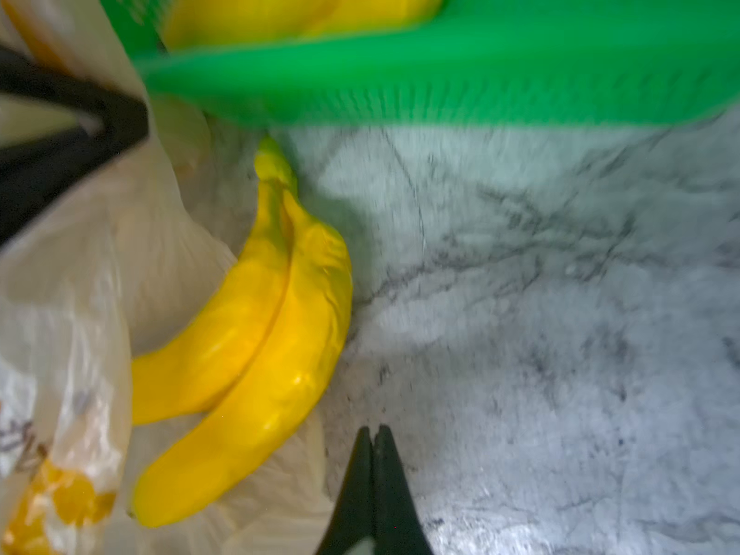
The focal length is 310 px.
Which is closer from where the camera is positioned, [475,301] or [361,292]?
[475,301]

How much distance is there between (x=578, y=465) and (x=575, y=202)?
11.4 cm

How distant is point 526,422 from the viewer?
0.489ft

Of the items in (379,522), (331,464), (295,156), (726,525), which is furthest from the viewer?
(295,156)

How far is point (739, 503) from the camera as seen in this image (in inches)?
4.70

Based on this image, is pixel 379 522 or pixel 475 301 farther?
pixel 475 301

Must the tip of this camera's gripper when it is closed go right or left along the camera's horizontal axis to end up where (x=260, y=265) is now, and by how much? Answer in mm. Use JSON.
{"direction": "left", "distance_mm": 58}

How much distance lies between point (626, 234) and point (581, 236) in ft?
0.059

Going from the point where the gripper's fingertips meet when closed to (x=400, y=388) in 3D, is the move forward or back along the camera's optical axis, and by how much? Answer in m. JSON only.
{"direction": "forward", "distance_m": 0.077}

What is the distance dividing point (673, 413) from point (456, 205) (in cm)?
12.8

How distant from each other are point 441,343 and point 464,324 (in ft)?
0.051

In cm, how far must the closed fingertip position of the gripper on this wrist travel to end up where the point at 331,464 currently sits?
10.4

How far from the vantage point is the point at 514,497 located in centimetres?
14.7

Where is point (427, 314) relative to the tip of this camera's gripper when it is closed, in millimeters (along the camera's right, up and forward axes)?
(30, 30, 76)

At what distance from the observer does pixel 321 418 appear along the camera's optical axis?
188mm

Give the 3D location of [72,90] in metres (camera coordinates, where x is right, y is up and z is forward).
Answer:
(-0.098, 0.058, 0.102)

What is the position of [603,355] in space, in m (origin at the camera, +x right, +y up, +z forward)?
(0.107, -0.033, 0.141)

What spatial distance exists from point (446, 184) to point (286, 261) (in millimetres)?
98

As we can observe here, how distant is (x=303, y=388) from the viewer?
0.468 feet

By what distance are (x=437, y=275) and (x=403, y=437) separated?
0.084 meters

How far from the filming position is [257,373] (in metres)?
0.148

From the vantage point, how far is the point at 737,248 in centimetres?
12.7

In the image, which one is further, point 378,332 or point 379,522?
point 378,332

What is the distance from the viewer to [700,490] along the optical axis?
124 millimetres

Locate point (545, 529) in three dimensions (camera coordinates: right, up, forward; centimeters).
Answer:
(8.0, -10.6, 14.1)

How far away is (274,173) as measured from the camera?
19.4 cm

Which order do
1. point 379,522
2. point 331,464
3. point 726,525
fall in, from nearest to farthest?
point 379,522 < point 726,525 < point 331,464
